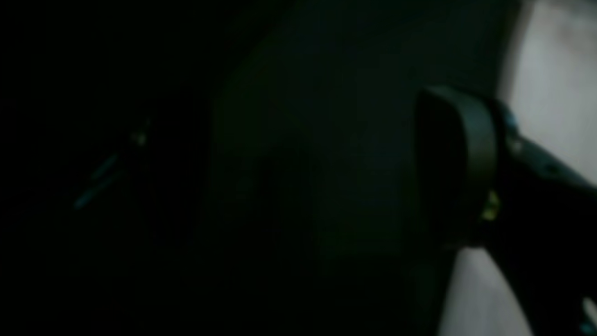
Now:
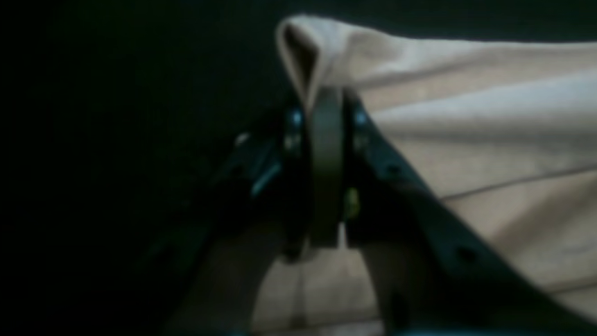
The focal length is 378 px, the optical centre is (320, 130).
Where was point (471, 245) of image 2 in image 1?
on the gripper
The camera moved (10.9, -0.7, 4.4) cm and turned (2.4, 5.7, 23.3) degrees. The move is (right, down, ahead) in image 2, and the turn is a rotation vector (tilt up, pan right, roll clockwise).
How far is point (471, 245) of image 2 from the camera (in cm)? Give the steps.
Same point in image 1: it moves with the camera, so can't triangulate
Depth ≈ 6.4 cm
